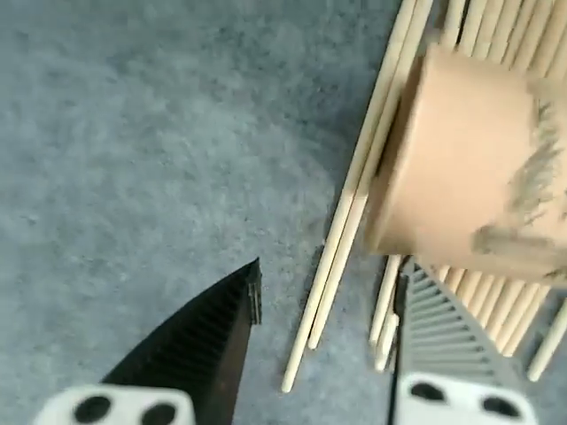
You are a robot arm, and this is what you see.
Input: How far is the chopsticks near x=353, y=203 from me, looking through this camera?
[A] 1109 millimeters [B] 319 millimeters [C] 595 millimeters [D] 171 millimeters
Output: [D]
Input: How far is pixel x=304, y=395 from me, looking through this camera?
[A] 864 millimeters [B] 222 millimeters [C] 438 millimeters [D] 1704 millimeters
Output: [B]
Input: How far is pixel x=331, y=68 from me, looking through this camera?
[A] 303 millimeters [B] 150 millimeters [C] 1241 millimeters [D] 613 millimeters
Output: [B]
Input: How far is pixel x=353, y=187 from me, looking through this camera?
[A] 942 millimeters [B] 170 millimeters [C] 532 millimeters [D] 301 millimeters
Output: [B]
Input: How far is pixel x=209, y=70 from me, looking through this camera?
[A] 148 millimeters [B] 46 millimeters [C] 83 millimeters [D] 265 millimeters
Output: [A]
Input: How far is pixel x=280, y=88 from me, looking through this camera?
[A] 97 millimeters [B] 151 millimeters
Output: [B]
